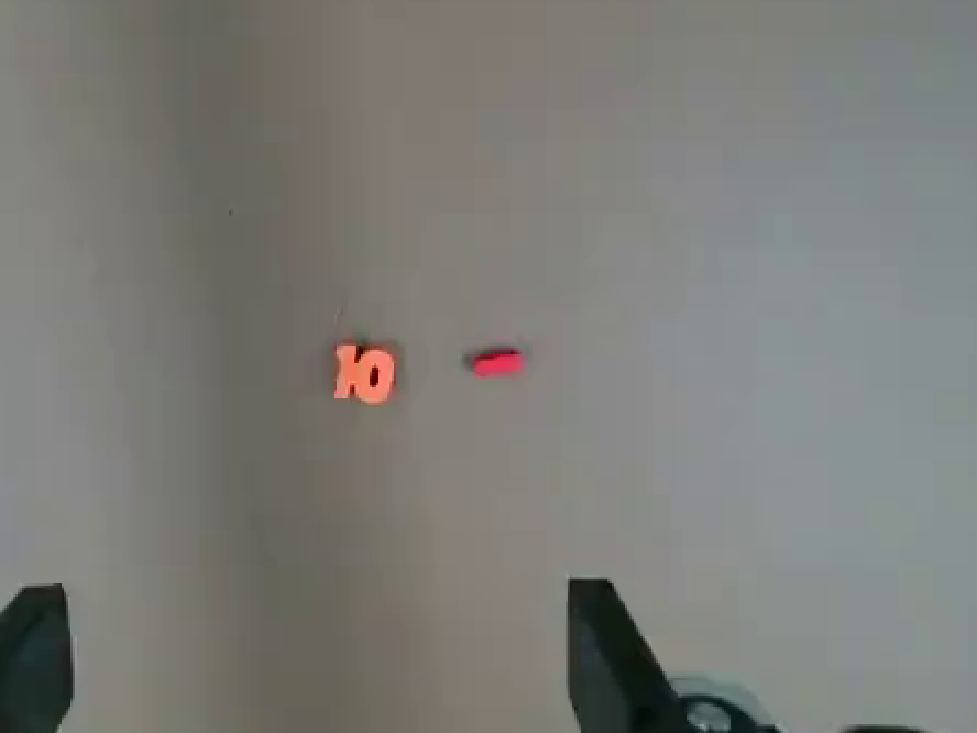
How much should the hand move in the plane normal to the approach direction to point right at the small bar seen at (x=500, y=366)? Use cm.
It's 9.3 cm to the right and 4.7 cm down.

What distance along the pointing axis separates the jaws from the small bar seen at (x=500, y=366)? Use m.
Looks like 0.419 m.

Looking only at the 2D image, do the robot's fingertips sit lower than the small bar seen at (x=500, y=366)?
Yes.

